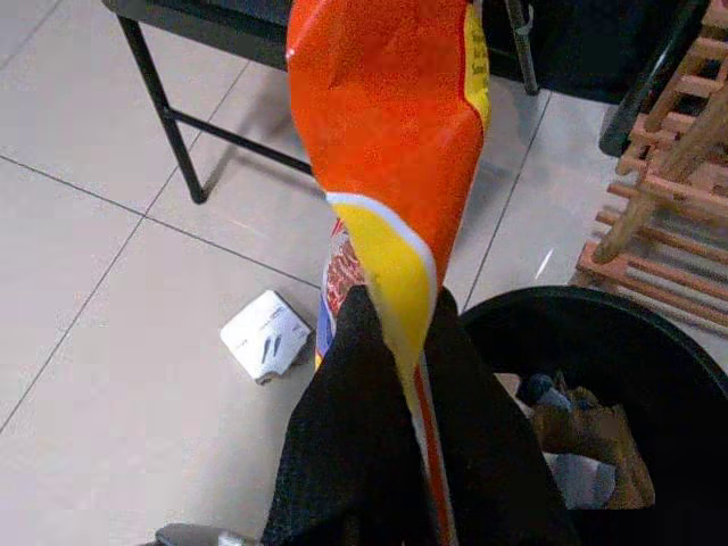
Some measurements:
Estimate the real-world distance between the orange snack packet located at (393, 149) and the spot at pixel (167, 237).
About 775 mm.
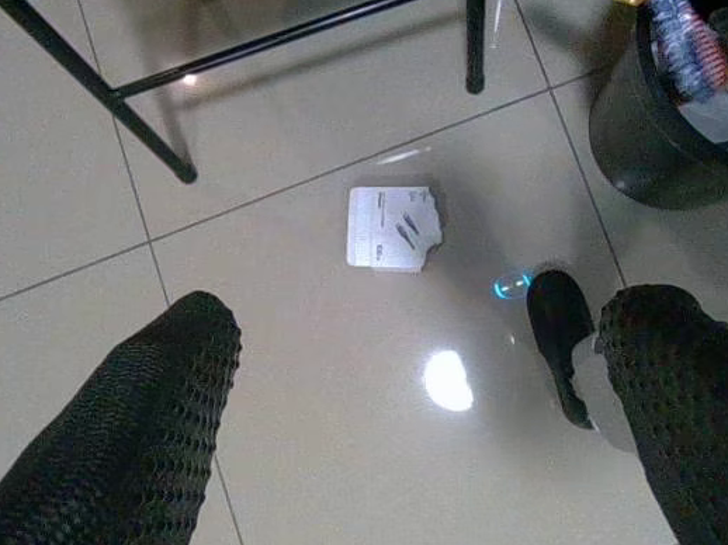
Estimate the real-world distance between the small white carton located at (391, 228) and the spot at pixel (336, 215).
About 77 mm.
